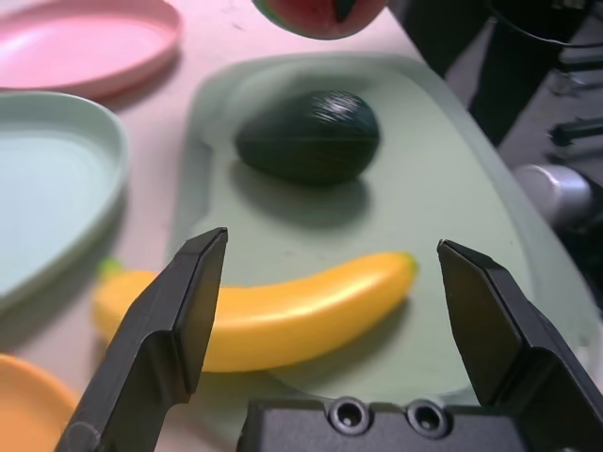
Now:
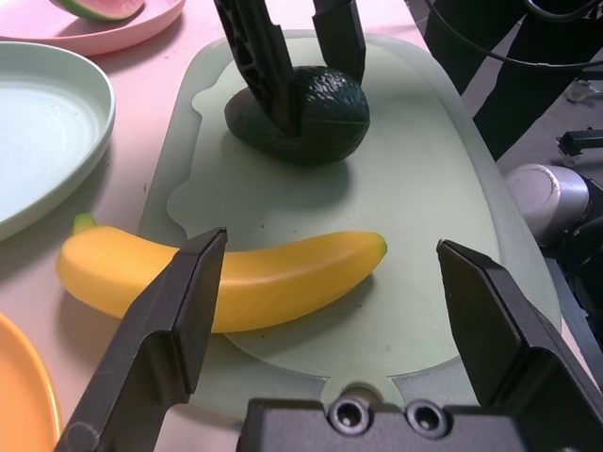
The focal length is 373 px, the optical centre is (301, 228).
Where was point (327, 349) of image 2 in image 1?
[371, 376]
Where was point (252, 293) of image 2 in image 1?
[295, 327]
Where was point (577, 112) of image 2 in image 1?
[563, 104]
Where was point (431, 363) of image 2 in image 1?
hidden
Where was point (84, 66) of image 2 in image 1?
[92, 110]
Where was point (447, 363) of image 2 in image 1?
hidden
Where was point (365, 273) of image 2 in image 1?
[400, 294]
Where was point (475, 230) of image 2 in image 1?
[499, 238]
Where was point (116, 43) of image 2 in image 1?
[119, 84]
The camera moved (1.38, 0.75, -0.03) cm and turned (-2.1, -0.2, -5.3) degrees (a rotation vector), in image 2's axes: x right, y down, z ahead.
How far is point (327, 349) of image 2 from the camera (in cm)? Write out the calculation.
In image 1: (371, 376)
Lens distortion: small
With the camera's turn undone = (371, 376) rotated by (2.1, 0.2, 5.3) degrees = (358, 366)
Parallax in x = 358 − 327 = 31 px
Pixels from centre = 358 − 301 = 57 px
Depth = (focal length × move right − pixels from centre × move ahead) ÷ parallax = (373 × 1.38 − 57 × (-0.03)) ÷ 31 = (514.74 − (-1.71)) ÷ 31 = 516.45 ÷ 31 = 16.7 cm
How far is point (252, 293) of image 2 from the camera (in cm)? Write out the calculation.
In image 1: (295, 327)
Lens distortion: small
With the camera's turn undone = (295, 327) rotated by (2.1, 0.2, 5.3) degrees = (288, 312)
Parallax in x = 288 − 252 = 36 px
Pixels from centre = 288 − 301 = -13 px
Depth = (focal length × move right − pixels from centre × move ahead) ÷ parallax = (373 × 1.38 − (-13) × (-0.03)) ÷ 36 = (514.74 − 0.39) ÷ 36 = 514.35 ÷ 36 = 14.3 cm
